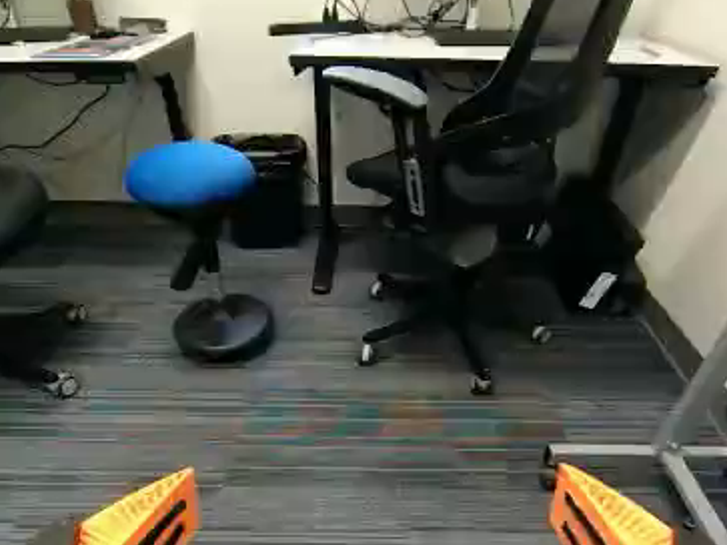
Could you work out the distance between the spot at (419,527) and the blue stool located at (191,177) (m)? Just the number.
1.00
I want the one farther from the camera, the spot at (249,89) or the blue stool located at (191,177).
spot at (249,89)
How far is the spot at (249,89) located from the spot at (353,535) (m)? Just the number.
1.77
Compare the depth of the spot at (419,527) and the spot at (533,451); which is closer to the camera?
spot at (419,527)
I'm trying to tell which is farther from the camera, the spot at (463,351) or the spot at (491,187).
spot at (463,351)
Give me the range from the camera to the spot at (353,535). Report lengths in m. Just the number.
0.99
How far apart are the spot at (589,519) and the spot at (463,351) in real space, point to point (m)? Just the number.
1.46
